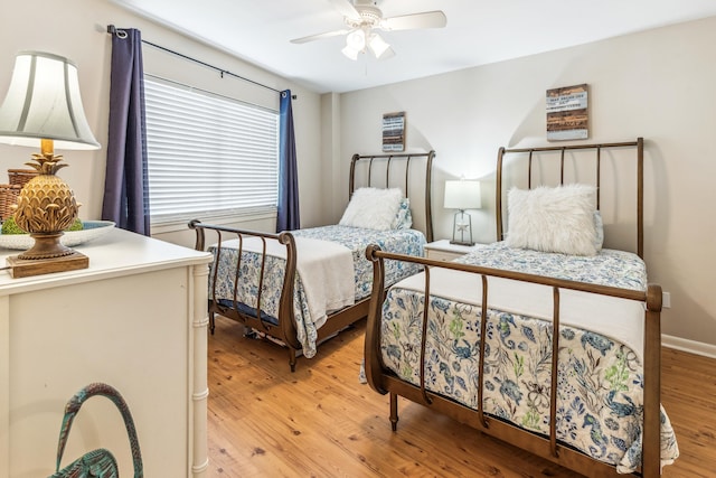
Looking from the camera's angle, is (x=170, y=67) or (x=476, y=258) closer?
(x=476, y=258)

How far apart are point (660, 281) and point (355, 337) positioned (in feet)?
7.79

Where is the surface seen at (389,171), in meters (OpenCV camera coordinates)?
(0.37, -0.77, 4.19)

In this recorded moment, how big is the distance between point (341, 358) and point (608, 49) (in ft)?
10.3

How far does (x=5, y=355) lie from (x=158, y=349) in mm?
324

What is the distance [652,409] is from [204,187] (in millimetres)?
3304

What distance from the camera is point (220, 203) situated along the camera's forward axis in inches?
136

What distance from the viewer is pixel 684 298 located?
2.69 metres

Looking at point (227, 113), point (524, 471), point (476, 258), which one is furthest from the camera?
point (227, 113)

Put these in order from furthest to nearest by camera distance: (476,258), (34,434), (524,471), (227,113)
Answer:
(227,113) → (476,258) → (524,471) → (34,434)

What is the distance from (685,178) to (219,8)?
351cm

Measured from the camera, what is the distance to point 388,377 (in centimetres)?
176

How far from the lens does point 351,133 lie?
4492 millimetres

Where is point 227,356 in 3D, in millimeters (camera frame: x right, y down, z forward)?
(-919, 828, 2564)

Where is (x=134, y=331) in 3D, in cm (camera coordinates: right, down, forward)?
(-60, 25, 97)

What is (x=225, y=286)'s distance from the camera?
2754 mm

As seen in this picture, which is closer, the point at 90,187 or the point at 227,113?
the point at 90,187

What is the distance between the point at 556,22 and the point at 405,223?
206 cm

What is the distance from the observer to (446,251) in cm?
322

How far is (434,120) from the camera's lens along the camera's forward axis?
12.5 ft

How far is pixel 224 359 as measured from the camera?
8.25 ft

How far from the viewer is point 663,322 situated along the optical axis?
2.80 meters

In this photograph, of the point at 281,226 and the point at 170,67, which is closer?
the point at 170,67
